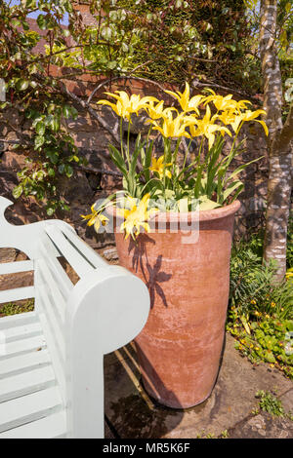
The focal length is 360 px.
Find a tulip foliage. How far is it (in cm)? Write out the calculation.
Location: (165, 163)
Edge pixels: (95, 225), (247, 100)
Size in pixels = √((247 - 95)² + (225 - 100)²) = 197 px
Physical size ≈ 73.3 cm
Distance = focal length · physical size / size in pixels = 360 · 73.3 / 197 = 133.9 cm
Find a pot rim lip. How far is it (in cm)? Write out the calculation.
Location: (189, 214)
Edge pixels: (108, 213), (239, 208)
Size in pixels = √((239 - 108)² + (213 - 208)²) = 131 px
Physical size ≈ 44.3 cm
Distance = focal length · physical size / size in pixels = 360 · 44.3 / 131 = 121.7 cm
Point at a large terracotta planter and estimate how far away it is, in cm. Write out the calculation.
Location: (182, 306)
Edge pixels: (176, 407), (189, 214)
Size in pixels = √((189 - 176)² + (407 - 214)²) = 193 px
Physical size ≈ 70.4 cm
Distance = focal length · physical size / size in pixels = 360 · 70.4 / 193 = 131.3 cm
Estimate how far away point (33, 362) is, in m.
1.085
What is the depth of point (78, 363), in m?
0.756
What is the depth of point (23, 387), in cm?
99.3
